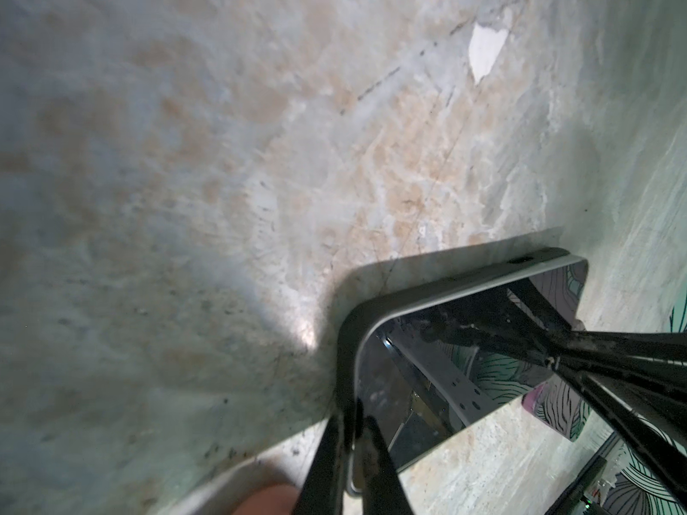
> Please tell me the depth of the grey case near x=343, y=348 as seen from the camera. Tell me briefly.
Estimated at 3.6 inches.
> Tell me how far into the scene the spot at x=407, y=209 sits, measured from the camera. Answer in a sentence.
I'd say 3.8 inches.
> How far into the scene is the spot at x=375, y=375, counting from the camera? Tell me briefly.
Roughly 3.5 inches from the viewpoint.
> Give an estimate of the distance between the grey case near x=343, y=348 and the spot at x=230, y=157. Tell me briefly.
~2.3 inches
